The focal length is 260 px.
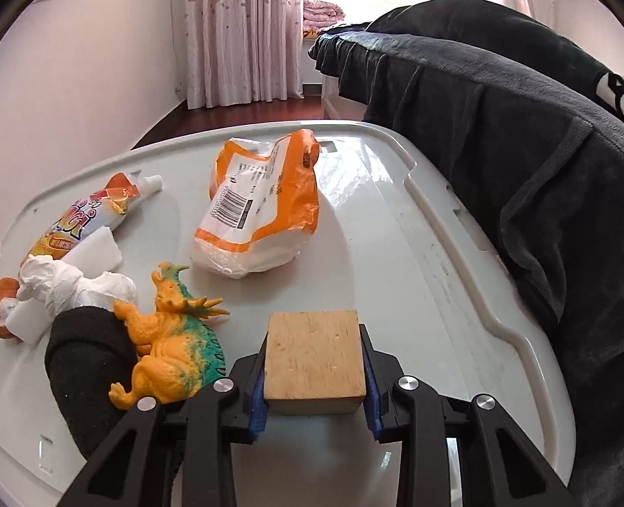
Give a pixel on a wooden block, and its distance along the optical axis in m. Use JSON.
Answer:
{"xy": [314, 356], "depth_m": 0.087}

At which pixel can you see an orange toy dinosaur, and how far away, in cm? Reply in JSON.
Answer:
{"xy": [170, 352], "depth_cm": 8.5}

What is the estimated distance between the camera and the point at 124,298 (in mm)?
133

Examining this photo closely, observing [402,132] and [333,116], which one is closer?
[402,132]

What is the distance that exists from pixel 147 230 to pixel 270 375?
0.172m

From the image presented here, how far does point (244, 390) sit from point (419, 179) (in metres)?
0.220

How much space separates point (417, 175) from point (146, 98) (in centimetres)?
150.1

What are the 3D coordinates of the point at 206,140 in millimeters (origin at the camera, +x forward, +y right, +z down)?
(286, -131, -143)

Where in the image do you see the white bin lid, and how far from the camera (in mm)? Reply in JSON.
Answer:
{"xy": [399, 242], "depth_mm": 174}

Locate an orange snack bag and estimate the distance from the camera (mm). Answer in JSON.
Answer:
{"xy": [263, 207], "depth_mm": 141}

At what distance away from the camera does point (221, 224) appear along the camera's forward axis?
142 millimetres

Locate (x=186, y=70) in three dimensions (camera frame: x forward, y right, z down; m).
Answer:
(1.336, -0.868, -1.291)

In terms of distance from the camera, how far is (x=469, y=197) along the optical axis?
7.96 inches

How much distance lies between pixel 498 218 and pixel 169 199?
281 millimetres

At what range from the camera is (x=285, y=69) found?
143.4 cm

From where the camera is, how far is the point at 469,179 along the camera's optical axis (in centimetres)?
20.1

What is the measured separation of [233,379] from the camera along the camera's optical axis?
80 millimetres

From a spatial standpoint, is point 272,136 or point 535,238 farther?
point 272,136

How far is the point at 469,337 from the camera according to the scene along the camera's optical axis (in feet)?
0.409

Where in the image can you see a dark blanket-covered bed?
[527, 147]

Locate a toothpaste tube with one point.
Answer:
(88, 215)

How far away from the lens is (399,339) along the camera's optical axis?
0.125 m

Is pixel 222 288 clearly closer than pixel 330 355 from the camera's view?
No
